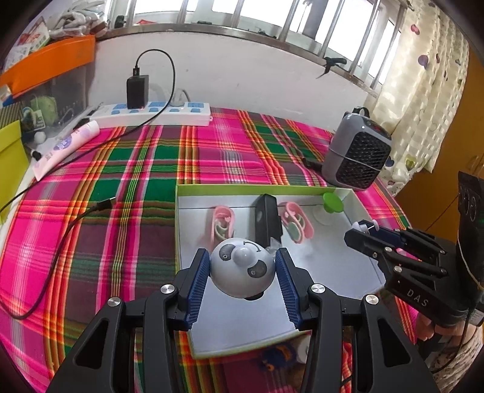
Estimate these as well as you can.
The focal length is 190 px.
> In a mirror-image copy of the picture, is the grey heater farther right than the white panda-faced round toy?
no
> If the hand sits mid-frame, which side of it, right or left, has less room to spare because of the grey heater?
right
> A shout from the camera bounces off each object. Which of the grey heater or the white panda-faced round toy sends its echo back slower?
the grey heater
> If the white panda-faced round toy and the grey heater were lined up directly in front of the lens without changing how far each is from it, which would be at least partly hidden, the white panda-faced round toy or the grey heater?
the grey heater
